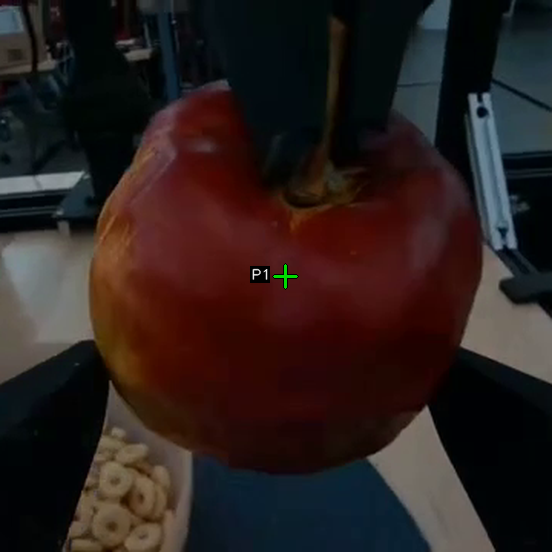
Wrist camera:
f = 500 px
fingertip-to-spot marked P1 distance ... 1.8 inches.
